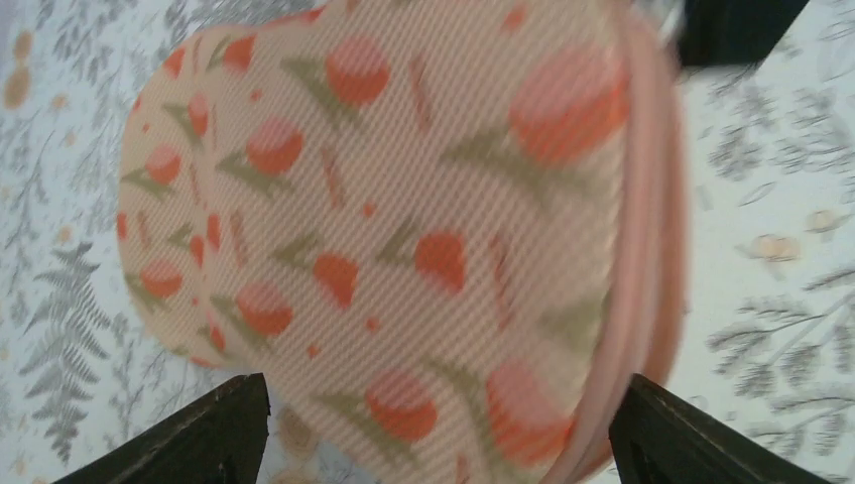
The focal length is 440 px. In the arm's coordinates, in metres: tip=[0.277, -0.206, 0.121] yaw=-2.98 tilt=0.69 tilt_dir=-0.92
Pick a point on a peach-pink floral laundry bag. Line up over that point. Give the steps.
Peach-pink floral laundry bag: pixel (401, 202)
Spot straight below the gripper: (467, 383)
Error right in the picture ≈ -0.018 m
Error up in the picture ≈ 0.051 m
Picture right, in the arm's axes = (cos(yaw), sin(yaw)) = (cos(-2.98), sin(-2.98)) = (-0.987, -0.161)
Picture up, in the arm's axes = (-sin(yaw), cos(yaw)) = (0.161, -0.987)
Move = error right × picture right + error up × picture up = -0.018 × (-0.987, -0.161) + 0.051 × (0.161, -0.987) = (0.026, -0.047) m
Goal = tip + move = (0.277, -0.206) + (0.026, -0.047) = (0.303, -0.253) m
Distance to move = √(0.026² + (-0.047)²) = 0.054 m
Lined up already (within 0.02 m)? 0.054 ≥ 0.02, so no
